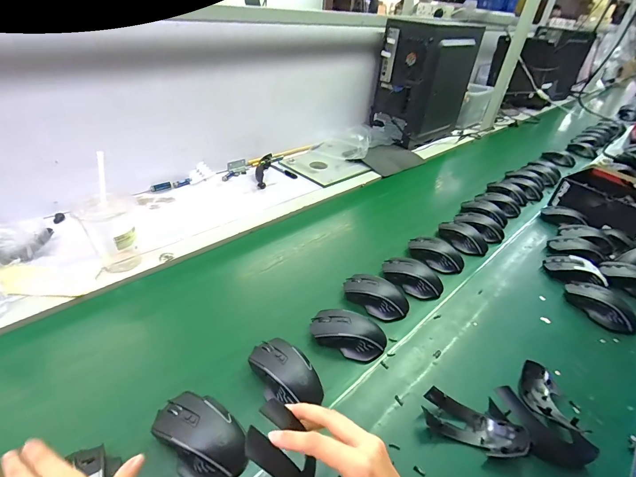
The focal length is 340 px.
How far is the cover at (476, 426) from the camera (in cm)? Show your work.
Endpoints: (424, 397), (530, 444)
Real size ~ 14.6 cm
Size in the image = sqrt((530 - 424)**2 + (444 - 397)**2) = 116 px
Depth = focal length * real size / size in the image = 340 * 14.6 / 116 = 42.8 cm
